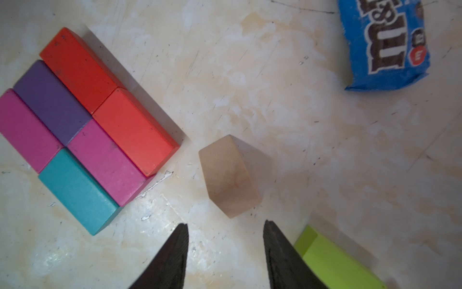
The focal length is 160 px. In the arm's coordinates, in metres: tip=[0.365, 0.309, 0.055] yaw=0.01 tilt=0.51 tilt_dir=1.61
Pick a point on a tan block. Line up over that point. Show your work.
Tan block: pixel (233, 193)
Spot straight below the gripper: (226, 212)
Offset right in the picture ≈ 0.004 m
Offset up in the picture ≈ 0.017 m
Picture right, in the arm's axes = (cos(yaw), sin(yaw)) = (cos(0.01), sin(0.01)) = (1.000, 0.010)
Picture up, in the arm's axes = (-sin(yaw), cos(yaw)) = (-0.010, 1.000)
Move = offset right × picture right + offset up × picture up = 0.004 × (1.000, 0.010) + 0.017 × (-0.010, 1.000) = (0.004, 0.017) m
Target = tip + move = (0.365, 0.309) + (0.004, 0.017) = (0.369, 0.326) m
Distance to move = √(0.004² + 0.017²) = 0.017 m
Lined up already (within 0.02 m)? 0.017 < 0.02, so yes
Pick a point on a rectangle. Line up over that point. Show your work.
Rectangle: pixel (95, 149)
Spot straight below the gripper: (226, 212)
Offset right in the picture ≈ -0.099 m
Offset up in the picture ≈ 0.043 m
Picture right, in the arm's axes = (cos(yaw), sin(yaw)) = (cos(0.01), sin(0.01)) = (1.000, 0.010)
Picture up, in the arm's axes = (-sin(yaw), cos(yaw)) = (-0.010, 1.000)
Move = offset right × picture right + offset up × picture up = -0.099 × (1.000, 0.010) + 0.043 × (-0.010, 1.000) = (-0.099, 0.042) m
Target = tip + move = (0.365, 0.309) + (-0.099, 0.042) = (0.266, 0.351) m
Distance to move = √((-0.099)² + 0.042²) = 0.108 m
Lined up already (within 0.02 m)? 0.108 ≥ 0.02, so no
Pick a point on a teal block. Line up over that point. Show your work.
Teal block: pixel (65, 176)
Spot straight below the gripper: (226, 212)
Offset right in the picture ≈ -0.122 m
Offset up in the picture ≈ 0.024 m
Picture right, in the arm's axes = (cos(yaw), sin(yaw)) = (cos(0.01), sin(0.01)) = (1.000, 0.010)
Picture up, in the arm's axes = (-sin(yaw), cos(yaw)) = (-0.010, 1.000)
Move = offset right × picture right + offset up × picture up = -0.122 × (1.000, 0.010) + 0.024 × (-0.010, 1.000) = (-0.122, 0.023) m
Target = tip + move = (0.365, 0.309) + (-0.122, 0.023) = (0.243, 0.332) m
Distance to move = √((-0.122)² + 0.023²) = 0.124 m
Lined up already (within 0.02 m)? 0.124 ≥ 0.02, so no
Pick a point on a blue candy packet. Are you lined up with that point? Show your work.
Blue candy packet: pixel (384, 29)
Spot straight below the gripper: (226, 212)
Offset right in the picture ≈ 0.109 m
Offset up in the picture ≈ 0.124 m
Picture right, in the arm's axes = (cos(yaw), sin(yaw)) = (cos(0.01), sin(0.01)) = (1.000, 0.010)
Picture up, in the arm's axes = (-sin(yaw), cos(yaw)) = (-0.010, 1.000)
Move = offset right × picture right + offset up × picture up = 0.109 × (1.000, 0.010) + 0.124 × (-0.010, 1.000) = (0.108, 0.125) m
Target = tip + move = (0.365, 0.309) + (0.108, 0.125) = (0.473, 0.434) m
Distance to move = √(0.108² + 0.125²) = 0.165 m
Lined up (within 0.02 m)? 0.165 ≥ 0.02, so no
